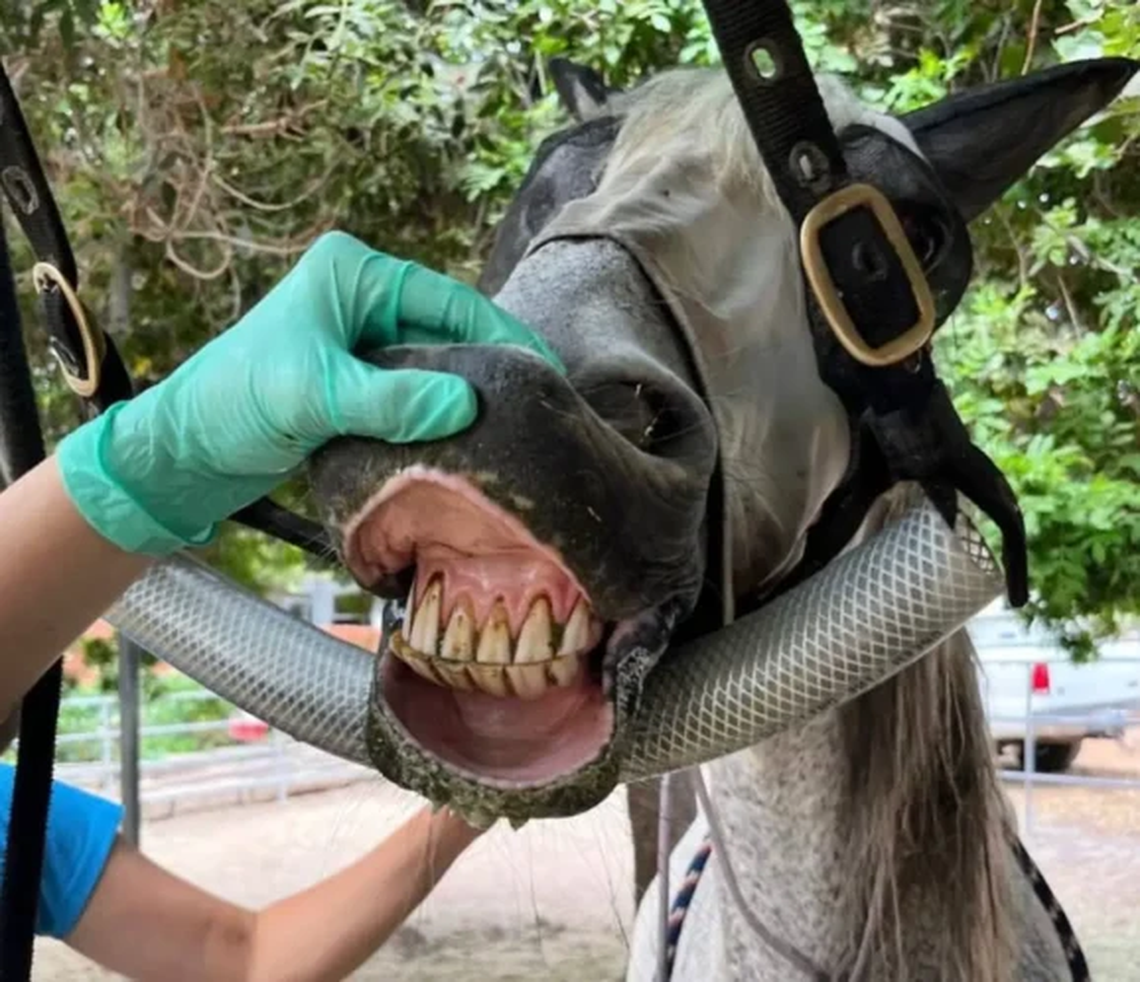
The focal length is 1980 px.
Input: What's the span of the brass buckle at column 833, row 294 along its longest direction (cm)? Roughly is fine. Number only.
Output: 7
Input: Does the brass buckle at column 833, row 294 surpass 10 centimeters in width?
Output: No.
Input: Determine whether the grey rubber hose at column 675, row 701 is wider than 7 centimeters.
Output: No.
